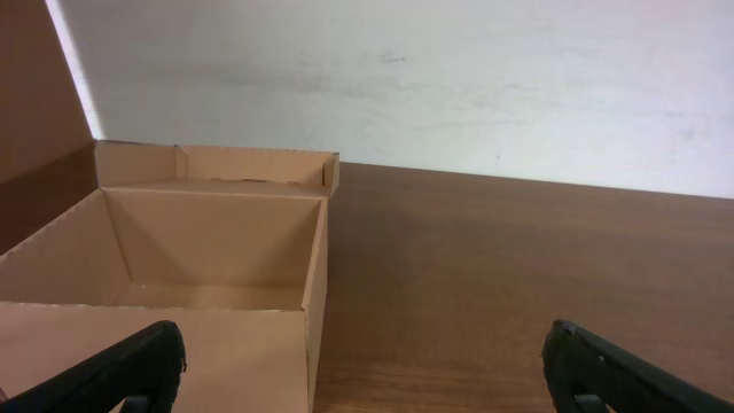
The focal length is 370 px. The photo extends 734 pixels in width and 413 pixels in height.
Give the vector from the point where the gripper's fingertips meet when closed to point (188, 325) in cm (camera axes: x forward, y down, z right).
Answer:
(9.6, 2.7, -9.2)

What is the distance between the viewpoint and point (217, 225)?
327 mm

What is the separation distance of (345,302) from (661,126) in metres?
0.541

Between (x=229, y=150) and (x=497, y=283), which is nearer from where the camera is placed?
(x=497, y=283)

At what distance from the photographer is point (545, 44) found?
1.684 feet

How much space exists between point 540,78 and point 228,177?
0.453 meters

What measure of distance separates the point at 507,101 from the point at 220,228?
1.464ft

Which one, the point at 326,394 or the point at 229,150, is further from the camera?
the point at 229,150

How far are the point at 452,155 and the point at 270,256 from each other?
1.226 ft

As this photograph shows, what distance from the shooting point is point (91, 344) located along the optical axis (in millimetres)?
200

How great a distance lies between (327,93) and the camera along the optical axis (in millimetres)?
584

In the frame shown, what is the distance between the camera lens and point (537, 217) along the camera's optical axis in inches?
19.95

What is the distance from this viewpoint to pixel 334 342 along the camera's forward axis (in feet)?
1.014

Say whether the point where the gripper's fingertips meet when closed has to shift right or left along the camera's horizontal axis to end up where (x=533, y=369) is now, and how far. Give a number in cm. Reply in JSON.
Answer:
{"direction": "right", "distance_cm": 13.3}

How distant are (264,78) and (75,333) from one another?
1.544 ft

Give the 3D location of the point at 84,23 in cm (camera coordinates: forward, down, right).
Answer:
(57.3, -28.6, -44.3)

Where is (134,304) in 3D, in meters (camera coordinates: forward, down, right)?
(0.332, 0.087, -0.211)

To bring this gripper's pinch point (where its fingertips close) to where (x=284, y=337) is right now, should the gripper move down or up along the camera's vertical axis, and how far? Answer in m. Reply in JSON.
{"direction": "down", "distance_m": 0.035}

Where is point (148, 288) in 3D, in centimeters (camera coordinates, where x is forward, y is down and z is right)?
(35.2, 7.7, -21.0)

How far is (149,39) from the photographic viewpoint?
0.574 metres

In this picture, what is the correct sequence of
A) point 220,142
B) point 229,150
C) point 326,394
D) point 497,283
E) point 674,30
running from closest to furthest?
point 326,394
point 497,283
point 229,150
point 674,30
point 220,142

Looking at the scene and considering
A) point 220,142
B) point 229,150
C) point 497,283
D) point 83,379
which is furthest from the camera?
point 220,142

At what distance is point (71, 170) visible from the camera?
556 mm

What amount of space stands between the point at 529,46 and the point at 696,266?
0.345m

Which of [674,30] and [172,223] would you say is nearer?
[172,223]

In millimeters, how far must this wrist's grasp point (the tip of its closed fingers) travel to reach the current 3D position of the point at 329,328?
239

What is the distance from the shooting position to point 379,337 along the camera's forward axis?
31.6 centimetres
